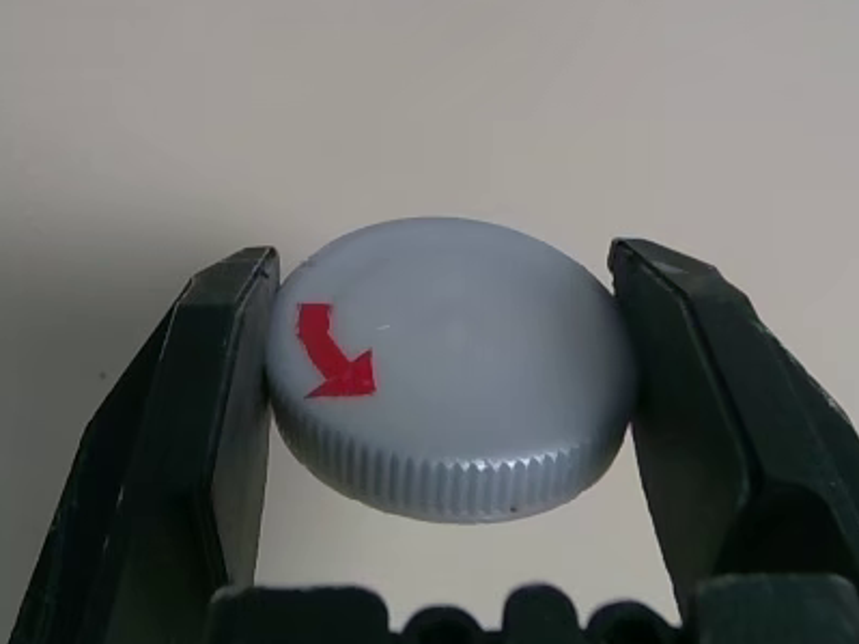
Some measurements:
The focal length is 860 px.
Tell me the width of the cap in the real world. 0.046 m
